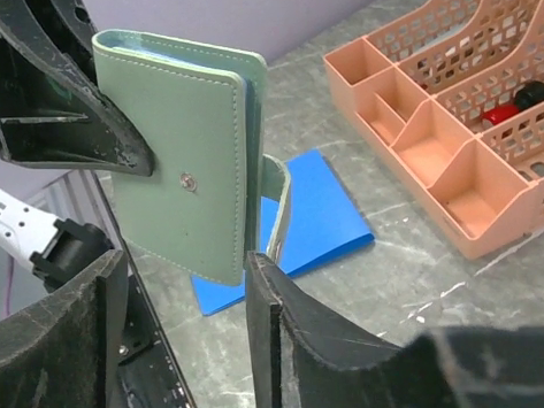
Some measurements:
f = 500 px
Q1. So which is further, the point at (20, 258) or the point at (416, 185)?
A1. the point at (416, 185)

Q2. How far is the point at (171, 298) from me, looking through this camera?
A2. about 25.2 inches

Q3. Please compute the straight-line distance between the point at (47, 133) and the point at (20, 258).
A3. about 14.1 inches

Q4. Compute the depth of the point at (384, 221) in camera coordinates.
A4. about 25.1 inches

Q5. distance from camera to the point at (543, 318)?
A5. about 20.7 inches

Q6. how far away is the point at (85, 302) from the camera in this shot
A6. about 3.8 inches

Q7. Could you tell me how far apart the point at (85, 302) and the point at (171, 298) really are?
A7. about 22.1 inches

